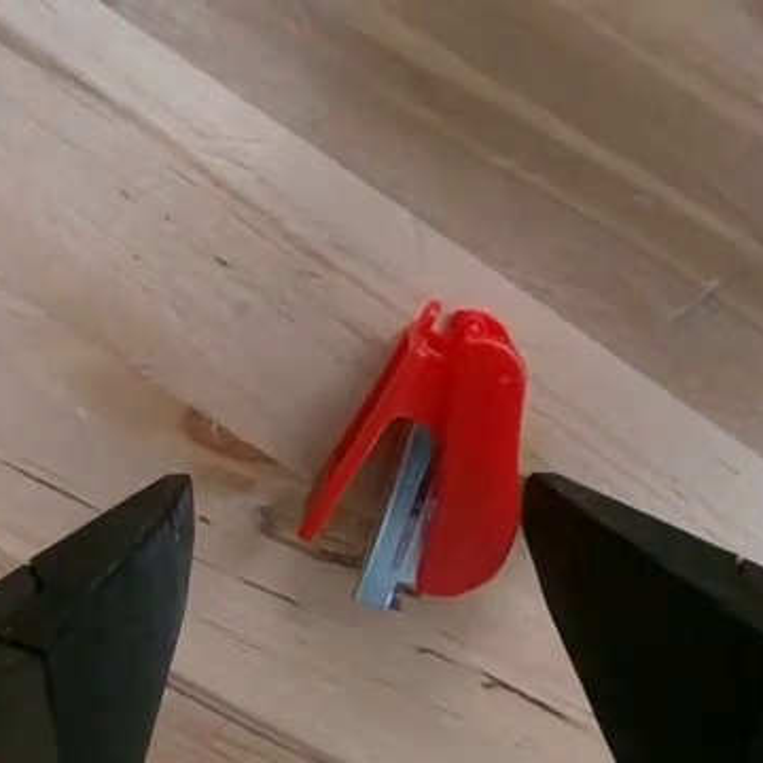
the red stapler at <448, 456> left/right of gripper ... right
